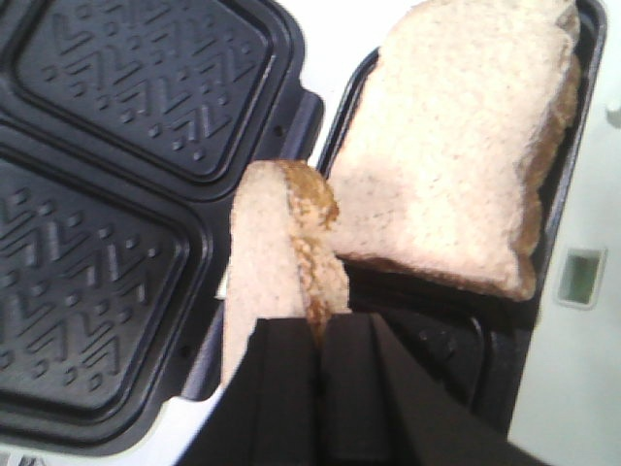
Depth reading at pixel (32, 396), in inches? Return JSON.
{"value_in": 8.4}
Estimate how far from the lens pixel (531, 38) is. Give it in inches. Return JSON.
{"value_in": 6.9}
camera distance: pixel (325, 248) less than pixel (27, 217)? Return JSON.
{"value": true}
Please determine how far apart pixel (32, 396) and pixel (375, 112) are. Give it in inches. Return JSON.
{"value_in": 7.8}
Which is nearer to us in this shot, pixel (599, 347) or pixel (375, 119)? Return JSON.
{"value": "pixel (599, 347)"}
